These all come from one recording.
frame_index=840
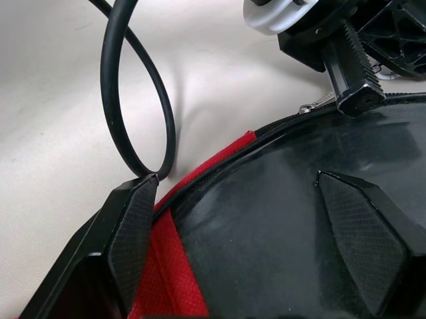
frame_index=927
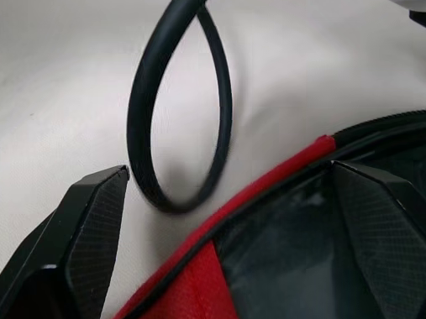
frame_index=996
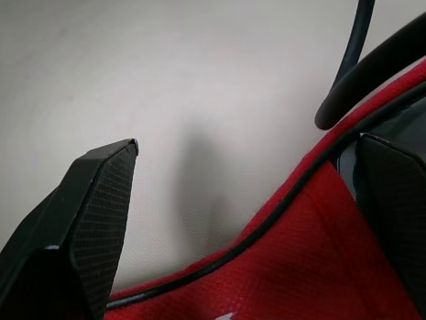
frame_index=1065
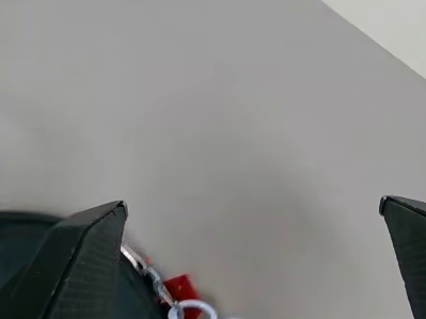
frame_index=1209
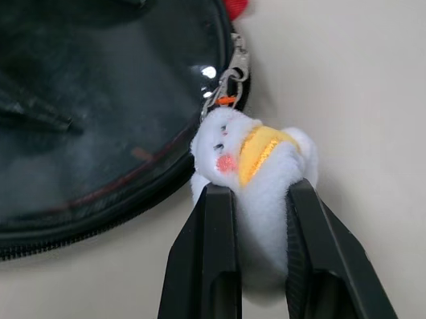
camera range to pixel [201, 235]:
68 millimetres.
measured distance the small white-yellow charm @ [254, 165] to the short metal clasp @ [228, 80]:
59 millimetres.
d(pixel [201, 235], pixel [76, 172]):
74 millimetres.
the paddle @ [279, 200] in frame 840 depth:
103 millimetres.
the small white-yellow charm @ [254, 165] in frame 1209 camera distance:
80 millimetres.
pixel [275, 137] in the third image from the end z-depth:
126 millimetres.
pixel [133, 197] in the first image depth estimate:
75 millimetres.
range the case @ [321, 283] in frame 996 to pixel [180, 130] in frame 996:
72 millimetres.
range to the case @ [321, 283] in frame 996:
95 millimetres.
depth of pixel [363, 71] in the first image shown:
93 millimetres.
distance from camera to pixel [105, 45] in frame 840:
77 millimetres.
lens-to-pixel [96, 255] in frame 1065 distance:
82 millimetres.
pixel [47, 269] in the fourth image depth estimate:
68 millimetres.
